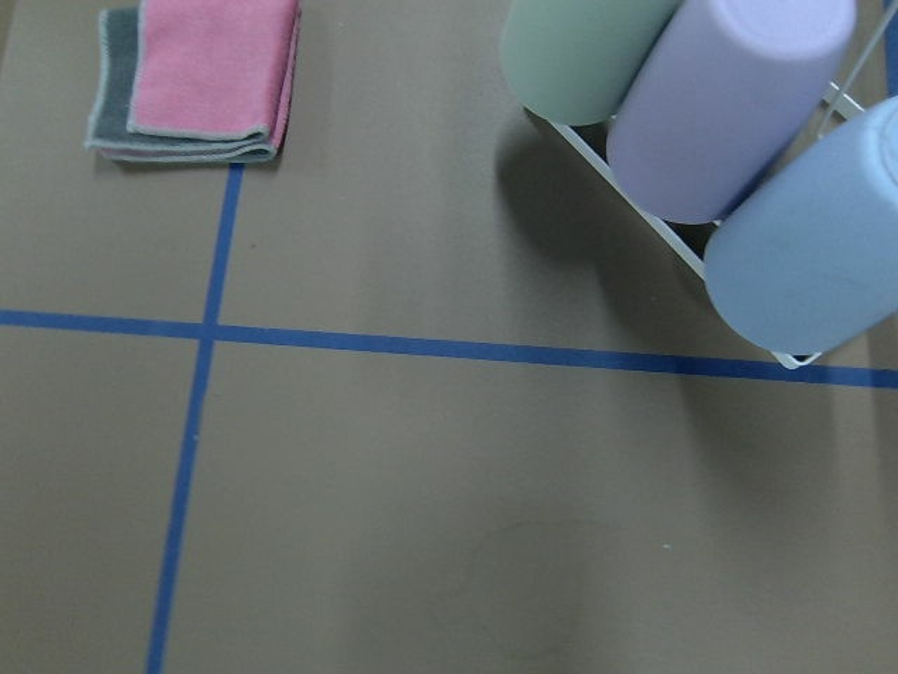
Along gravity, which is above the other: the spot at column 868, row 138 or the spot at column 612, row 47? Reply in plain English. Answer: Of the spot at column 868, row 138 and the spot at column 612, row 47, the spot at column 868, row 138 is higher.
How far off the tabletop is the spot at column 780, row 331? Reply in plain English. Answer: The spot at column 780, row 331 is 81 mm above the tabletop.
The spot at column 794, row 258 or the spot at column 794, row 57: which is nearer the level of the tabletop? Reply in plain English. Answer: The one that's lower is the spot at column 794, row 258.
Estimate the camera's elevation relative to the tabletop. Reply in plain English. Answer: The lens's height over the tabletop is 375 mm.
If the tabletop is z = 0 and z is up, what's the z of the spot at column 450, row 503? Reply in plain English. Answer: Relative to the tabletop, the height of the spot at column 450, row 503 is 0 mm.
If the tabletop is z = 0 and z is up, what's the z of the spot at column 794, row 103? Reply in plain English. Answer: Relative to the tabletop, the height of the spot at column 794, row 103 is 138 mm.
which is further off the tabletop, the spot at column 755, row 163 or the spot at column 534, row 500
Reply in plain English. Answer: Of the spot at column 755, row 163 and the spot at column 534, row 500, the spot at column 755, row 163 is higher.
